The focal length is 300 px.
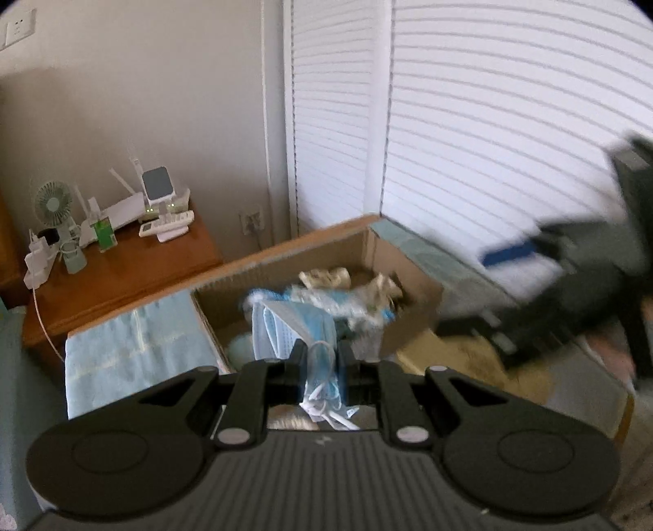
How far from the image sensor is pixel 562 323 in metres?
0.119

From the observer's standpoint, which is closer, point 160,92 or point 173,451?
point 173,451

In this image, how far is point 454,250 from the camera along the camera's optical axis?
47.5 cm

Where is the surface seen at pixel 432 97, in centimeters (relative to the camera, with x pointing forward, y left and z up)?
(39.3, -16.9, 27.3)

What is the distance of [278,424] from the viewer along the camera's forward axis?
0.795 feet

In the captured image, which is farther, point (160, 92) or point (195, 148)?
point (195, 148)

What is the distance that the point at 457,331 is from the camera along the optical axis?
18.0cm

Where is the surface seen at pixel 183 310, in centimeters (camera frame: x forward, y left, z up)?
(36.5, 18.3, -4.7)

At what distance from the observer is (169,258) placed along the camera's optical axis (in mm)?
561

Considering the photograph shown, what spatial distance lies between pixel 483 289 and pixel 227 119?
2.664 ft

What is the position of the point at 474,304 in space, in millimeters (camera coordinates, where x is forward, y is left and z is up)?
(361, -197, -40)

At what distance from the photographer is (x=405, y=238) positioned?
1.640 feet

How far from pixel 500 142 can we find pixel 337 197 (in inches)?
19.37

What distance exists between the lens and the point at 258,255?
460 millimetres

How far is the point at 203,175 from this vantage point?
0.846 metres

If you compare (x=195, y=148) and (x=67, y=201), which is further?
(x=195, y=148)

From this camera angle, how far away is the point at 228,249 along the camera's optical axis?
103.8cm

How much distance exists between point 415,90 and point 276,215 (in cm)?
72.6

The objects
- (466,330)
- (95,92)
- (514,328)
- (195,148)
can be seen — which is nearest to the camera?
(514,328)

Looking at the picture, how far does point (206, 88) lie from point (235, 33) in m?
0.194

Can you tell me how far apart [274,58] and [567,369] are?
39.45 inches

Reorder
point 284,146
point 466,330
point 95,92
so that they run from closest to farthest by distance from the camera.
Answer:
point 466,330 → point 95,92 → point 284,146

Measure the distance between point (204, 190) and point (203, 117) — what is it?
0.228 meters
